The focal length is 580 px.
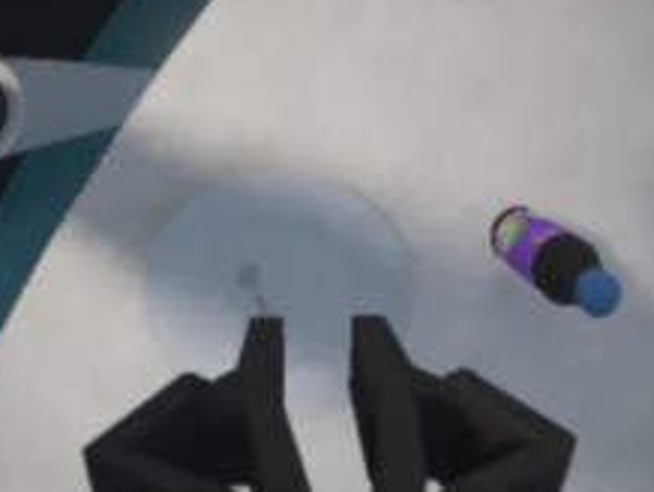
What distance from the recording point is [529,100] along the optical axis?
0.458 m

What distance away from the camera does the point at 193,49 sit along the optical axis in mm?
430

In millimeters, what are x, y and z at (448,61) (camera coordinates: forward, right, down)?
(445, 99, -150)

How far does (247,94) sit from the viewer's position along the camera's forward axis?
0.443 metres

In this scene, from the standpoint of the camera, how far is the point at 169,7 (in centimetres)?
113.2

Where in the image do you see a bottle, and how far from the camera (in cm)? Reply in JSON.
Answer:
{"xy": [556, 262], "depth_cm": 37.2}

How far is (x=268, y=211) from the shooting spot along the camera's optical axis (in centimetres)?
46.0

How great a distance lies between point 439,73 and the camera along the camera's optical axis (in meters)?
0.448

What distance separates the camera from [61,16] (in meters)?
0.893

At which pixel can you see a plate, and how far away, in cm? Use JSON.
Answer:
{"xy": [298, 268], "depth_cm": 48.0}

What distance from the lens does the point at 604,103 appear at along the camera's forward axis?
46.1 cm

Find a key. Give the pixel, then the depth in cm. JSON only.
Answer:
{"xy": [250, 283], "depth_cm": 47.7}

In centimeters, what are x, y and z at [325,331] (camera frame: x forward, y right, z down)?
(49.7, -0.1, 7.4)
